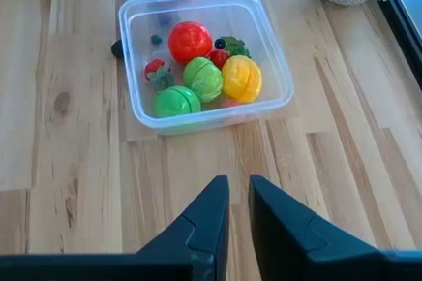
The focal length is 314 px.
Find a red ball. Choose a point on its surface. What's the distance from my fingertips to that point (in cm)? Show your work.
Where the fingertips would meet: at (238, 188), depth ≈ 10.9 cm
Red ball: at (189, 40), depth ≈ 38.3 cm
Forward = object depth - fingertip depth = 38.3 - 10.9 = 27.4 cm
Right of the fingertips ≈ -3.4 cm
Down from the fingertips ≈ -13.4 cm
Straight-line distance = √(forward² + right² + down²) = √(27.4² + (-3.4)² + (-13.4)²) = 30.7 cm
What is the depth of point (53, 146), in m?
0.370
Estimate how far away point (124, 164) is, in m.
0.368
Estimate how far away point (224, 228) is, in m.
0.072
